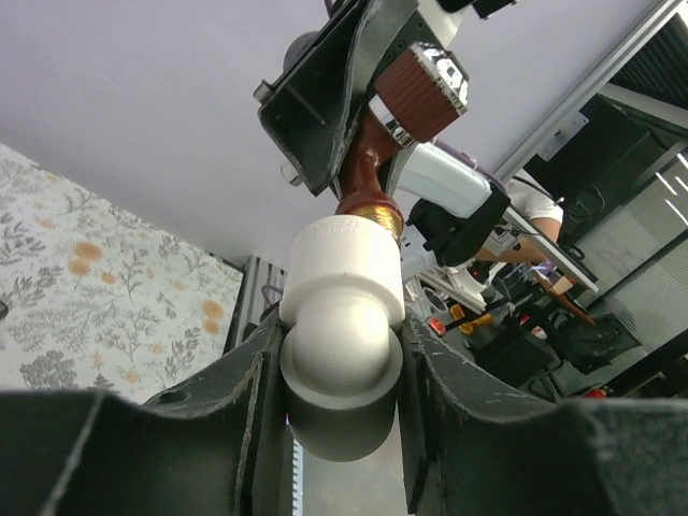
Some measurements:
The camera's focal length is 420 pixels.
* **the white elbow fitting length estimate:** 7.1cm
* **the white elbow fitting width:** 3.0cm
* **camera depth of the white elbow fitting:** 11.3cm
